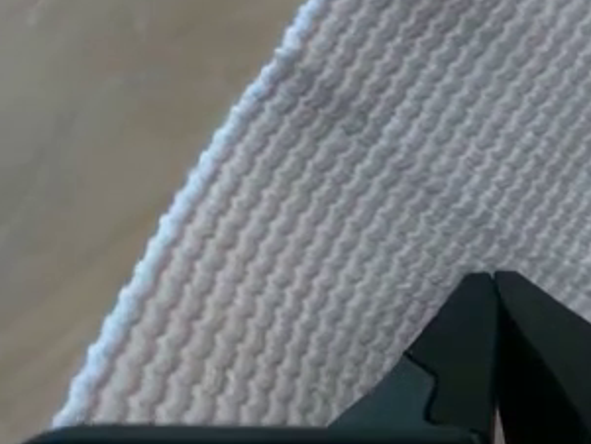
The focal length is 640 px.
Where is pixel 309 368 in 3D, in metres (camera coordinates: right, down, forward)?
(0.003, 0.023, 0.102)

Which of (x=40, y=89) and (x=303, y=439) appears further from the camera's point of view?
(x=40, y=89)

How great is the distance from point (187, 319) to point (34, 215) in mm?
25

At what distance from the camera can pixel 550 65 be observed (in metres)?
0.095

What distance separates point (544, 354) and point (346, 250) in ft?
0.121

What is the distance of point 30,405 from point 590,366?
80mm

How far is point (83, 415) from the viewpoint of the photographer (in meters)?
0.103

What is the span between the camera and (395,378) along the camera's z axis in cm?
6.7

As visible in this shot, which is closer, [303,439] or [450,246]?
[303,439]

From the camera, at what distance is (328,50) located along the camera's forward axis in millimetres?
91

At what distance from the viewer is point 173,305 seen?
0.322ft

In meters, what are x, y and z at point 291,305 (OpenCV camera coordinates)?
(0.000, 0.013, 0.099)

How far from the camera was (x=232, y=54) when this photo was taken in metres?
0.093

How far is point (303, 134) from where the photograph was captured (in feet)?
0.308

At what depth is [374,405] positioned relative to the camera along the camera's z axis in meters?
0.062

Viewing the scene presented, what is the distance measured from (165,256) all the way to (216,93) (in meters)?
0.024

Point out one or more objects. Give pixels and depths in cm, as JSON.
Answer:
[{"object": "flat strip", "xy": [472, 213], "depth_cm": 9.9}]
